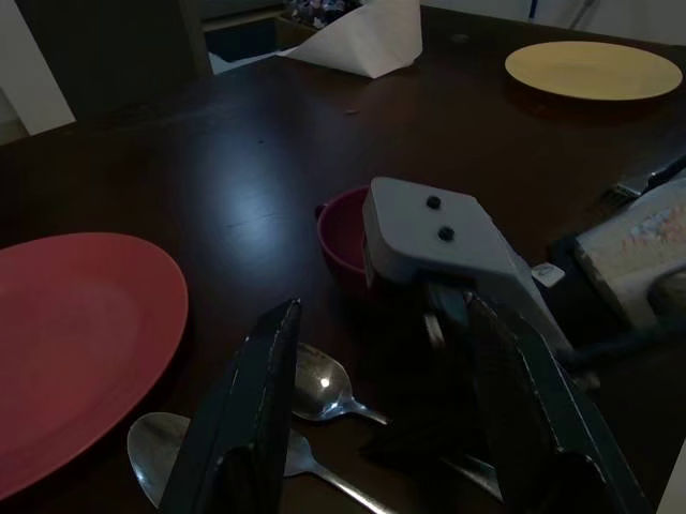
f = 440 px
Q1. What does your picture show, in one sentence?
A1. It shows a dimly lit dark table with colourful plates, a cup or bowl and some metal cutlery, seen past a pair of gripper fingers.

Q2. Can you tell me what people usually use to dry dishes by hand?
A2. A dish towel

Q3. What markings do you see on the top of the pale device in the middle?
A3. Two dark round spots

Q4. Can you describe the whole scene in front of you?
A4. I see a dark, shiny table in dim light, with a red plate on the left and a yellow plate at the far right. Metal spoons lie near my dark gripper fingers, and a dark pink cup or bowl sits behind a pale gripper-like device. A crumpled white sheet or napkin rests near the far edge of the table.

Q5. I'd like to know the distance between the surface at (79, 280) and the spoon at (323, 389).
A5. 20.6 centimetres

Q6. 10 centimetres — is the surface at (174, 297) closer than that to the camera?
A6. nope

Q7. Which sits closer to the camera, the spoon at (323, 389) or the surface at (79, 280), in this frame?
A7. the spoon at (323, 389)

